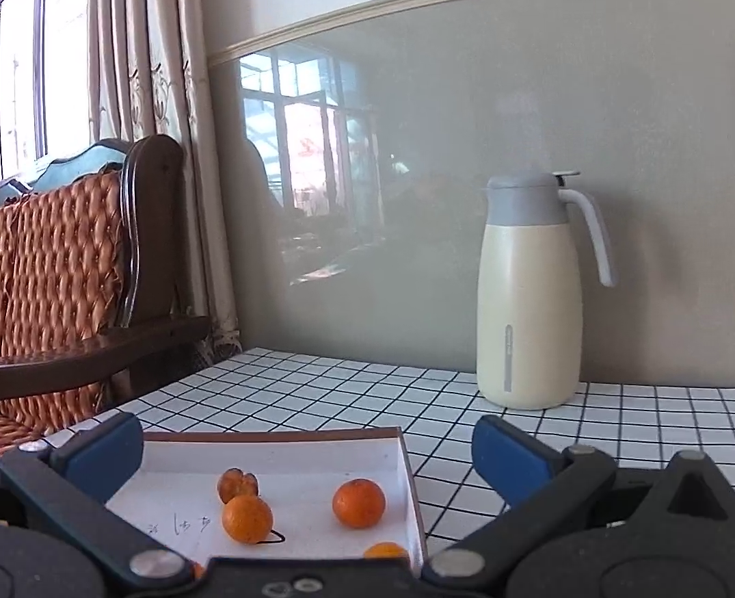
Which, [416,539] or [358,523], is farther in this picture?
[358,523]

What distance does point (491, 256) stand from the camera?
0.593 metres

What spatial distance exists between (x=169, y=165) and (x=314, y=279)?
34.1cm

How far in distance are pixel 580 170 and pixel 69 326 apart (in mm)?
909

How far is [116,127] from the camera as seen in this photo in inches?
36.32

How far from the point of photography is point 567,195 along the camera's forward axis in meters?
0.543

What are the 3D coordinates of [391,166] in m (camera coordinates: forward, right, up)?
(0.769, 0.039, 0.203)

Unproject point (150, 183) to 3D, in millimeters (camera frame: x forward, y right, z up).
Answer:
(823, -378, 204)

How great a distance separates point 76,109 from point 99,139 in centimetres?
52.5

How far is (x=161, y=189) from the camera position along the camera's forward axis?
847 mm

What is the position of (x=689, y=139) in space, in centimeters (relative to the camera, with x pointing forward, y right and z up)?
(55.3, 43.0, 20.5)

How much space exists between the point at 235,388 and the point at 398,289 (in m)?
0.292

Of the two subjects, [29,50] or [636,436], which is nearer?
[636,436]

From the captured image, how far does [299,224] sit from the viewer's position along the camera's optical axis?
868 mm

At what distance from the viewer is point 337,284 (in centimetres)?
85.4

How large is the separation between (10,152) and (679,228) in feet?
7.186

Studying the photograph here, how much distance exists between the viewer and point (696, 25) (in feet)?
1.668

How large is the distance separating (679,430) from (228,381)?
2.037ft

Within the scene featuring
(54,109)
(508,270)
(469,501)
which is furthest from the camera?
(54,109)

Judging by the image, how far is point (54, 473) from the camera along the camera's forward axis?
0.070m

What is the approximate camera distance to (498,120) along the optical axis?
2.215 ft

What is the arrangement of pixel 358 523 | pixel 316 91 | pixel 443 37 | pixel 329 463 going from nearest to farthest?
pixel 358 523, pixel 329 463, pixel 443 37, pixel 316 91
